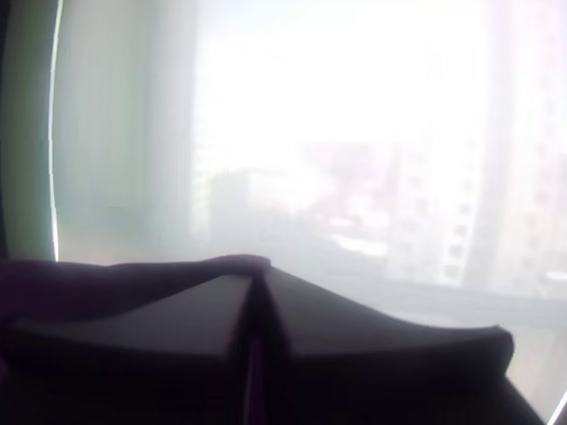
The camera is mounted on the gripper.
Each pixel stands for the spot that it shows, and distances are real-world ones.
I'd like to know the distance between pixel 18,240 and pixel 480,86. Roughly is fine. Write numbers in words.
one hundred ninety-nine centimetres
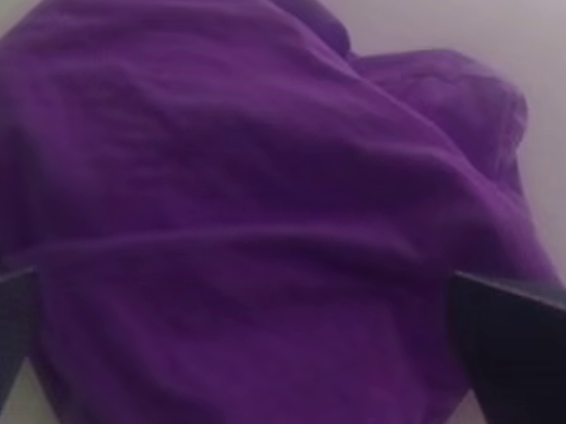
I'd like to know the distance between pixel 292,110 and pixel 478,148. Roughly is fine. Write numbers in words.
eight centimetres
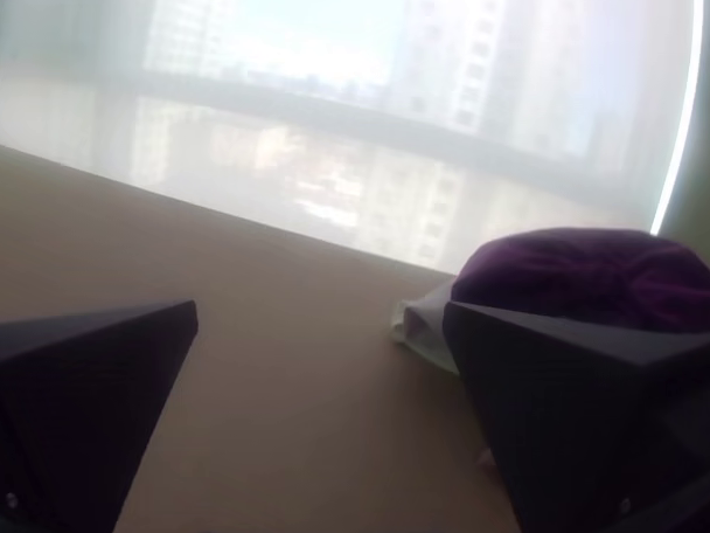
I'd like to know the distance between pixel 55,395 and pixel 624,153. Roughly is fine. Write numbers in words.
eighty-seven centimetres
